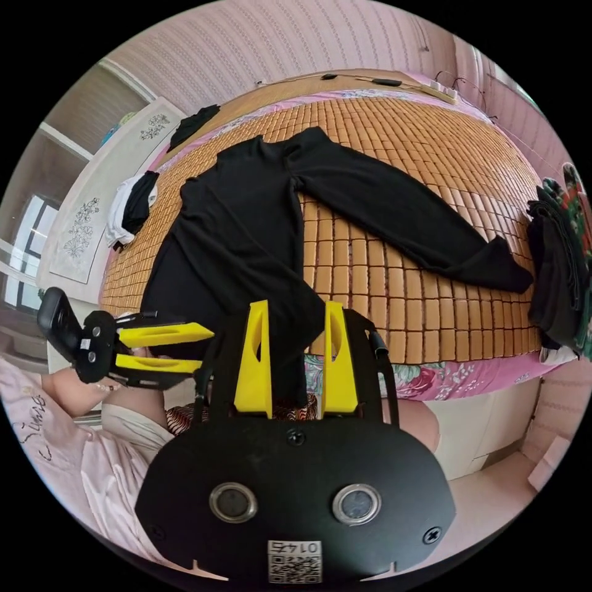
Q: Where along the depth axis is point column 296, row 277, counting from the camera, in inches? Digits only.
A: 9.0
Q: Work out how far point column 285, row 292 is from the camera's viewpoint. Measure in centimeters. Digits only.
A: 23.4
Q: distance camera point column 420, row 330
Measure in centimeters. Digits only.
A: 17.5
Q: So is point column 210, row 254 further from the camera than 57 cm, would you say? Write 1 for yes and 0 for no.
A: 0
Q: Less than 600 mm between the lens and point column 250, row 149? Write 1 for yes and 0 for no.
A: 1
